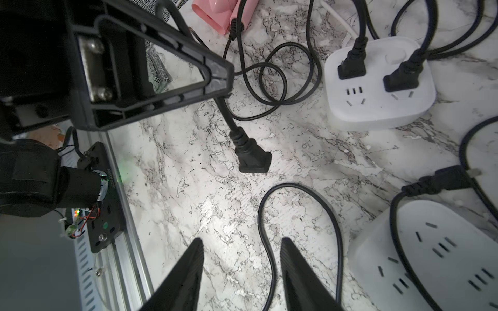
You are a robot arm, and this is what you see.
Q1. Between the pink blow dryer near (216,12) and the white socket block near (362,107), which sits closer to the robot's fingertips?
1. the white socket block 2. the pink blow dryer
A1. 1. the white socket block

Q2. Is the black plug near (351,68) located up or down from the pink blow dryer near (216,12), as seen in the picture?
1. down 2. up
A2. 1. down

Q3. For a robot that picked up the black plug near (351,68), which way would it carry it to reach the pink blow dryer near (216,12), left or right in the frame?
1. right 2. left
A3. 2. left

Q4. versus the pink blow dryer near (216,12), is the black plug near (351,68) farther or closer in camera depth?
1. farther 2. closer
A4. 2. closer

